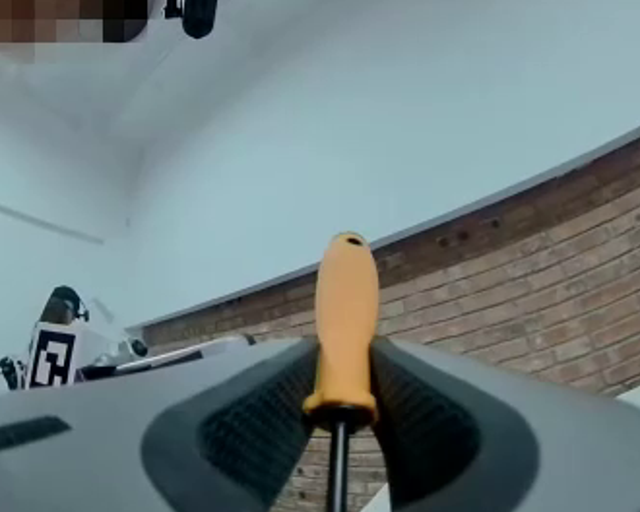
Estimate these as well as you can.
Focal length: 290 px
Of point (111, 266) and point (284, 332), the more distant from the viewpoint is point (111, 266).
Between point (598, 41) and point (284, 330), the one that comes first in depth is point (598, 41).
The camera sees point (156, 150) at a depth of 2.48 m.
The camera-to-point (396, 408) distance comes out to 0.09 m.
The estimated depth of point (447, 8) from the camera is 0.98 m.
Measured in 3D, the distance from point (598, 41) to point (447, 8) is 0.71 m.
